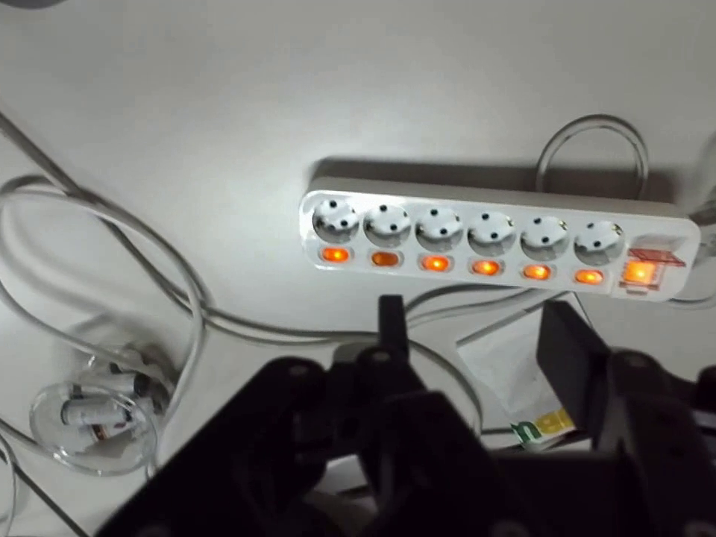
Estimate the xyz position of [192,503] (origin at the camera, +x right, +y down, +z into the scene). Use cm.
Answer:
(-2.5, 3.5, 8.2)

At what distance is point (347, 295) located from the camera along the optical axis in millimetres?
523

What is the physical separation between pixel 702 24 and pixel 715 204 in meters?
0.149

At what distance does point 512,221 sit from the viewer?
431 mm

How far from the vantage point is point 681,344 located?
1.729 feet

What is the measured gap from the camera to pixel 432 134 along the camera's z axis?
1.458 ft

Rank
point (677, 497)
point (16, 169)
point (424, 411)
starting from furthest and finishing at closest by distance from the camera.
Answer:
1. point (16, 169)
2. point (424, 411)
3. point (677, 497)

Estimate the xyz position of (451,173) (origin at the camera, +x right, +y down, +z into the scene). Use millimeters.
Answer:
(79, -80, 459)

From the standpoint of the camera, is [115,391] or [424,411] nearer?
[424,411]

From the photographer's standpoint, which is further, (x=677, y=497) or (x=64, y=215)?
(x=64, y=215)

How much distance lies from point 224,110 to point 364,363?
0.371m

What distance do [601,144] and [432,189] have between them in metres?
0.141

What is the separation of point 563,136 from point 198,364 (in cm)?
41.0

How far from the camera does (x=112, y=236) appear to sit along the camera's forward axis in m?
0.504

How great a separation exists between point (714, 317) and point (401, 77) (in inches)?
14.70

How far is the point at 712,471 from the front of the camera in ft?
0.266

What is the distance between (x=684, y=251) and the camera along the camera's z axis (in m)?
0.416

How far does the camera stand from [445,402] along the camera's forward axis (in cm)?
9.9

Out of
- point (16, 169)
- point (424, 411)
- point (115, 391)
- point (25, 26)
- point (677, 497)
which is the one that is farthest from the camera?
point (115, 391)

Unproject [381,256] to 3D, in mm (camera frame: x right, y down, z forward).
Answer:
(20, -10, 457)

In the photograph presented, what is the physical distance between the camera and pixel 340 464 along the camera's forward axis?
634 mm

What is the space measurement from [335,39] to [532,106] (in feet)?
0.527
